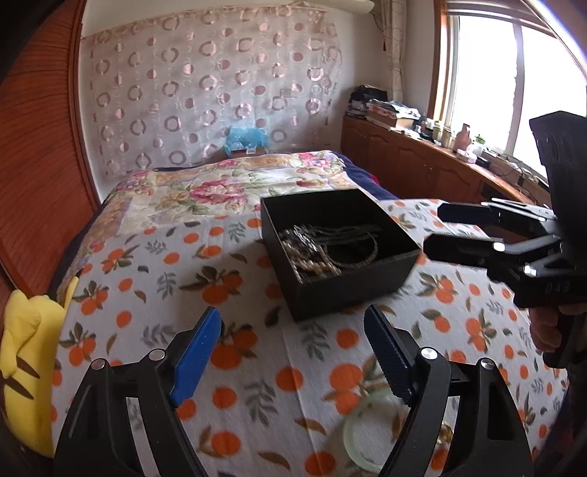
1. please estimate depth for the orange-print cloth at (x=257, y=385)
Roughly 0.148 m.
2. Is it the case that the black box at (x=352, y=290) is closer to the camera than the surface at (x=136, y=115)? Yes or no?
Yes.
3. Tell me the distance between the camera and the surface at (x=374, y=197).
Roughly 1.014 m.
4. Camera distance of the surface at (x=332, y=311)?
Roughly 0.198 m.
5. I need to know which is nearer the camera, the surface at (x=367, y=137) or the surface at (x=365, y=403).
The surface at (x=365, y=403).
